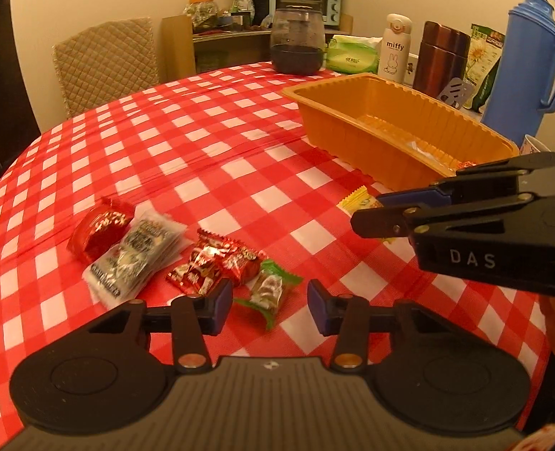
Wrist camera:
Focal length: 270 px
### Going by depth from the camera, is the point at (239, 153) the nearer one relative to the tray near (349, 129)? Return a boolean.
false

### The green candy near (269, 292) and the brown flask near (442, 59): how much farther off is the second one? Round it.
The gap is 9 inches.

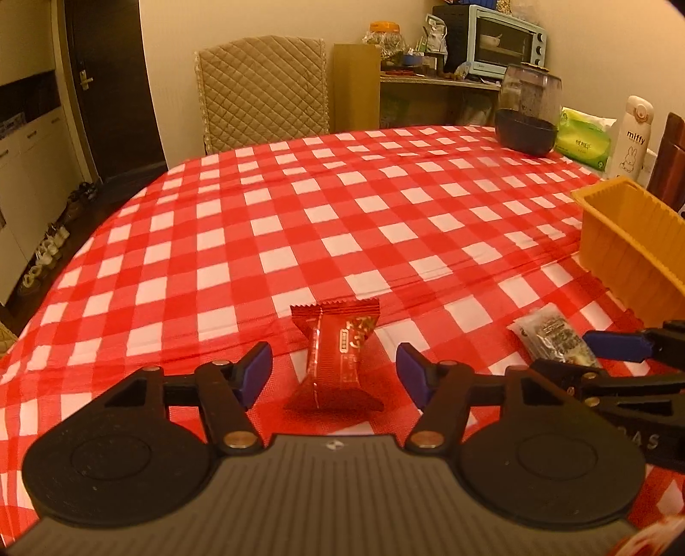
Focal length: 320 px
### Going by depth from the camera, is the red snack packet near (336, 364) the nearer one relative to the quilted chair near (261, 86)? Return a boolean.
true

### The point at (591, 318) and the point at (193, 74): how much farther off is the second one? Round it.
The gap is 29 inches.

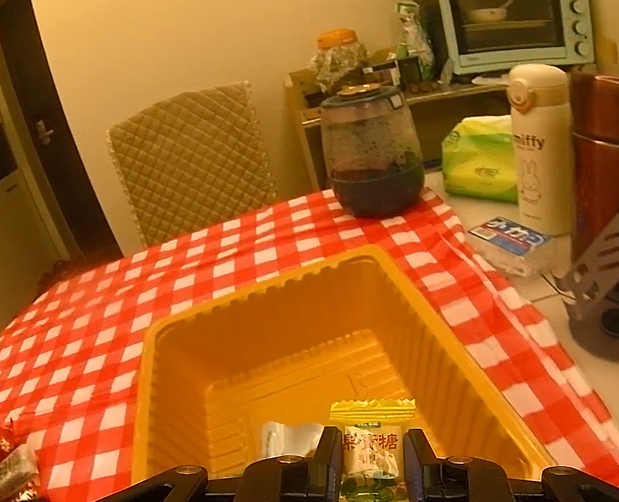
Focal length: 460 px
### Going by depth from the camera, is the point at (347, 377) the nearer one relative to the toaster oven near (509, 19)? Return a boolean.
true

### The point at (263, 491) and the point at (493, 109): how much farther off is the second one? Round it.
The gap is 44 inches.

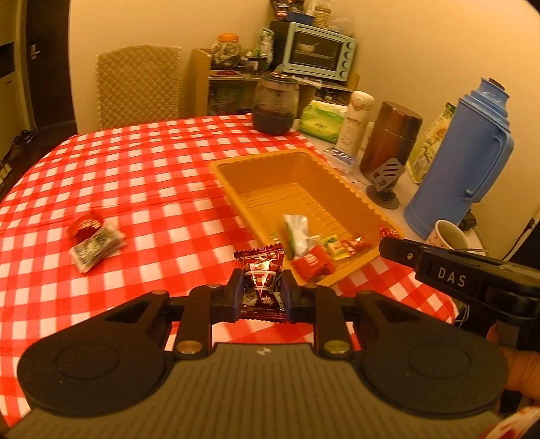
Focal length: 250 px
### Going by depth from the camera, is the red pack near (312, 262) the nearer one relative to the point at (301, 122)? Return a boolean.
true

### The silver packet near (96, 248) and the point at (345, 258): how much farther off is the second one? Round it.
The gap is 3 inches.

